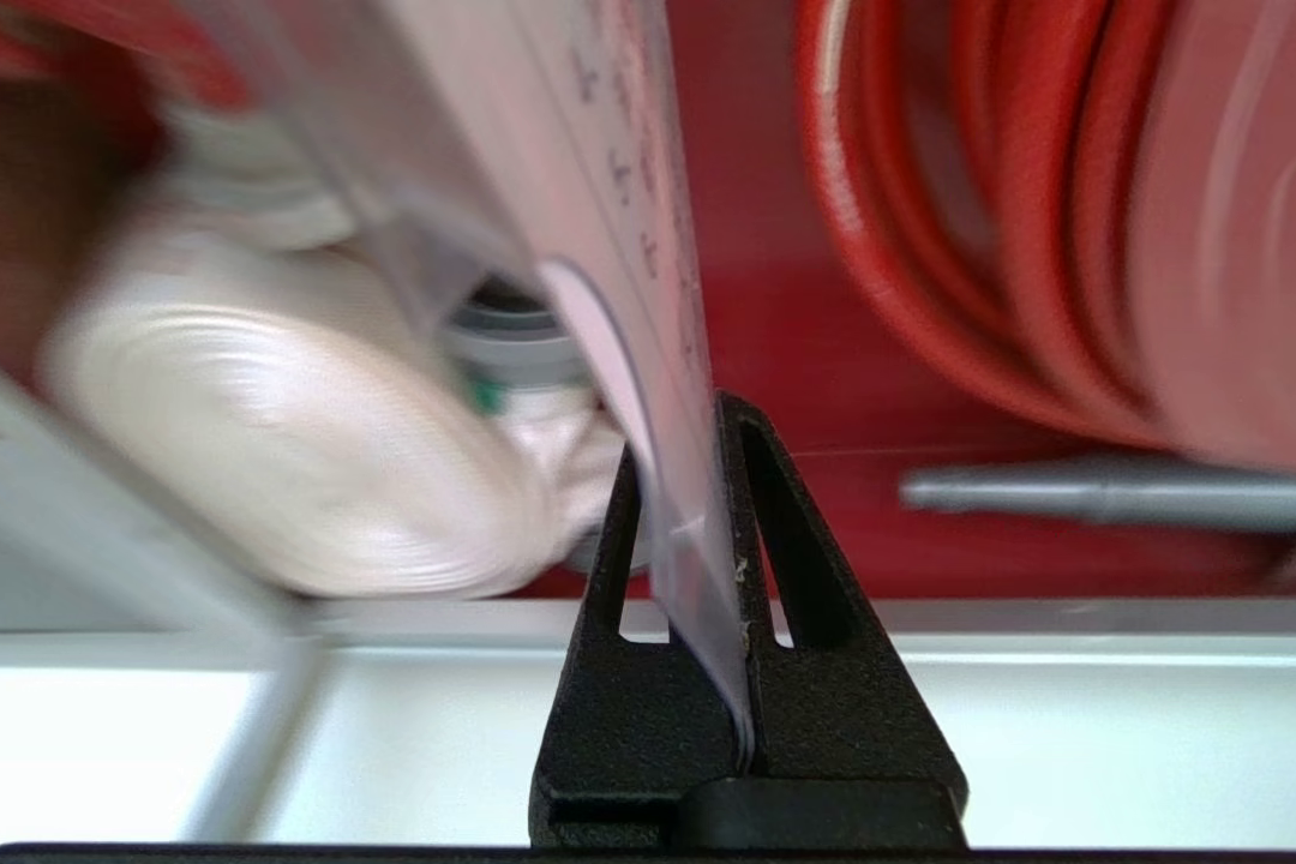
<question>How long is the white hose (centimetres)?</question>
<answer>29.6 centimetres</answer>
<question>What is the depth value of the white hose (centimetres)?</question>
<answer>34.2 centimetres</answer>
